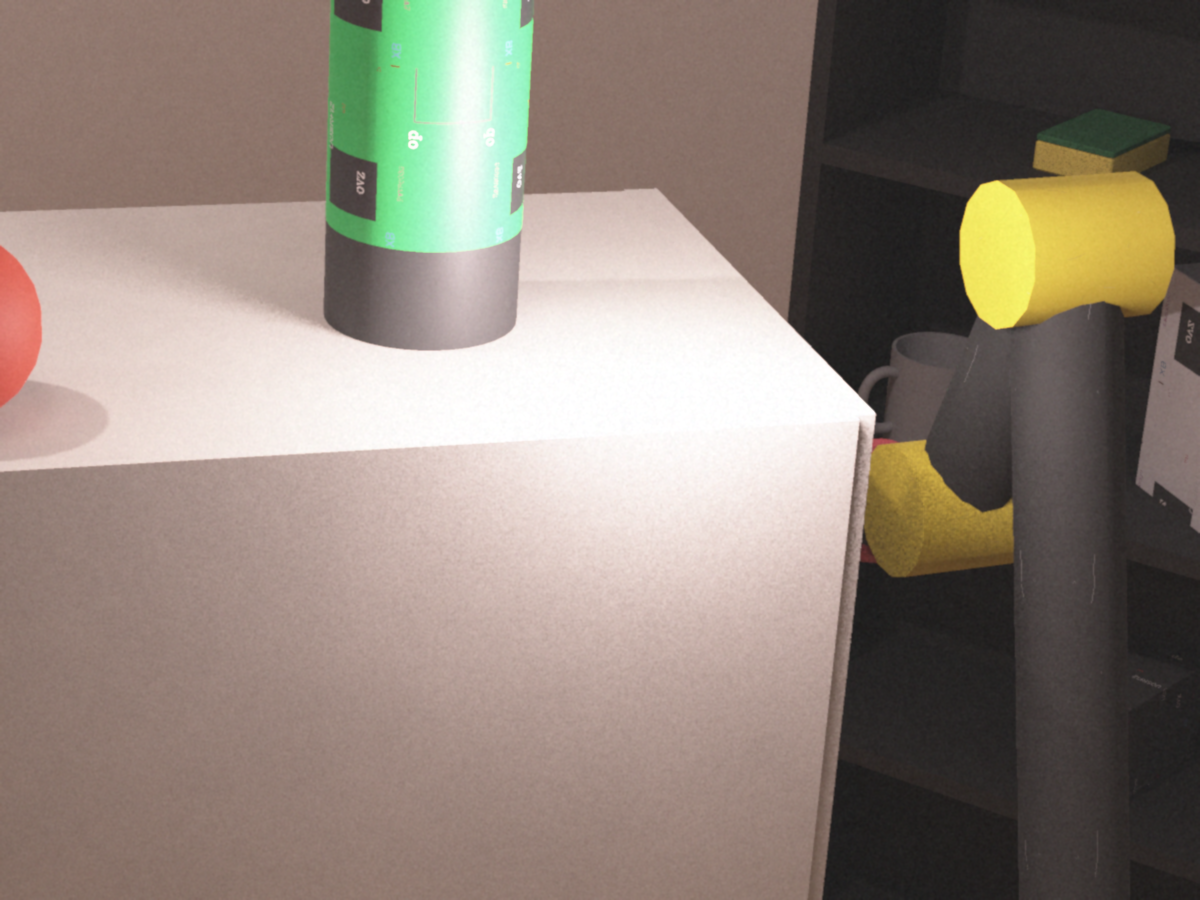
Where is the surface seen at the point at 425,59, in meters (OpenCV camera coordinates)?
(-0.064, -0.142, 1.002)

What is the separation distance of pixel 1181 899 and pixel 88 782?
6.376 feet

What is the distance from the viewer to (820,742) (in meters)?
1.064

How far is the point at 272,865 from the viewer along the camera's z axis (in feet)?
3.328

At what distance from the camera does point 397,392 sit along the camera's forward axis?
1007mm

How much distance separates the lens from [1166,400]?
2426mm

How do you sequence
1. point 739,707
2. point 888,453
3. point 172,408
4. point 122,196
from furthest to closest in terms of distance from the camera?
1. point 122,196
2. point 888,453
3. point 739,707
4. point 172,408

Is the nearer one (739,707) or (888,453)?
(739,707)

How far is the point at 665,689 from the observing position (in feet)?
3.390

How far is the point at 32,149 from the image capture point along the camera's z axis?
3.810 m

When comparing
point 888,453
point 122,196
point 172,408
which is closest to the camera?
point 172,408

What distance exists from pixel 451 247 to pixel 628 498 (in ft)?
0.395

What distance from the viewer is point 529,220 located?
119.7cm

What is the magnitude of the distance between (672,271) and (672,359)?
10.1 centimetres

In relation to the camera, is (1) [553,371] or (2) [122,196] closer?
(1) [553,371]

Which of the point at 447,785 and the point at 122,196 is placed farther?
the point at 122,196

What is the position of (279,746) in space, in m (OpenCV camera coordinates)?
(-0.116, 0.107, 0.995)

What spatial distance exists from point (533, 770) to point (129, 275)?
261mm

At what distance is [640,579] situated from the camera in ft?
3.317

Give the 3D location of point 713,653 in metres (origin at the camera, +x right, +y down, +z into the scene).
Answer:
(0.043, 0.077, 1.033)

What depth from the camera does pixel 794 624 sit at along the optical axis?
1.038 meters

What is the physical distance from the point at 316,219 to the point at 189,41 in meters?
2.698

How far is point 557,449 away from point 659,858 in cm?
18.4
